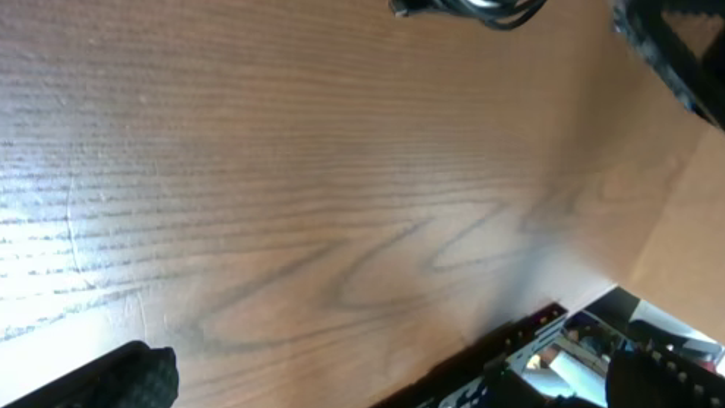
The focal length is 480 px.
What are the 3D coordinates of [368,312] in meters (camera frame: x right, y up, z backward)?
(0.005, -0.081, -0.358)

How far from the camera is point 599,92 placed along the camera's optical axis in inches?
17.38

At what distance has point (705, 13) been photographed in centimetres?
19.8

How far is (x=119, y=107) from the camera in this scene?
7.13 inches

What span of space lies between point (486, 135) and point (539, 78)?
64 mm

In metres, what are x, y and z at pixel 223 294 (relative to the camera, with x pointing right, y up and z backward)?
(-0.073, -0.048, -0.258)

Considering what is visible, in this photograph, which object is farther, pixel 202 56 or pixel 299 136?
pixel 299 136

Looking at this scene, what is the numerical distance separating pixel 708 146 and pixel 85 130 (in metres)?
0.945

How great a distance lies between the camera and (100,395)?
0.080m

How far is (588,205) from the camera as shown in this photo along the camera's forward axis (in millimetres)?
569

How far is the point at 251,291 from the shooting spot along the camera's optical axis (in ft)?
0.884

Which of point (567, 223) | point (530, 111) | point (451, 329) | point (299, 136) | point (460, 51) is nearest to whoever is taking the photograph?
point (299, 136)

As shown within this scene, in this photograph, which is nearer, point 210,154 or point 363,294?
point 210,154

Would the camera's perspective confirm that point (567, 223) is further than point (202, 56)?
Yes

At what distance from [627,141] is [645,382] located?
0.548m

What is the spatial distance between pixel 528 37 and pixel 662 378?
0.955 ft

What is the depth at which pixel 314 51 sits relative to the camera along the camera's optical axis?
0.222 m

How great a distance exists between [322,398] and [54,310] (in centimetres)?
22.5

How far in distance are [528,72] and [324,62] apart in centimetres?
18.5

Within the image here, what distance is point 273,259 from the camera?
26.8cm

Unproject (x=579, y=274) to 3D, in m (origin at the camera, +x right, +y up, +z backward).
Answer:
(0.323, -0.105, -0.689)

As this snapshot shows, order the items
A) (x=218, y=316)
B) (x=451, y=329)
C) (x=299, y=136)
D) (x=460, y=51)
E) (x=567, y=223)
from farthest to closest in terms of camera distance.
(x=567, y=223), (x=451, y=329), (x=460, y=51), (x=218, y=316), (x=299, y=136)

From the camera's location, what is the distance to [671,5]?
198 mm
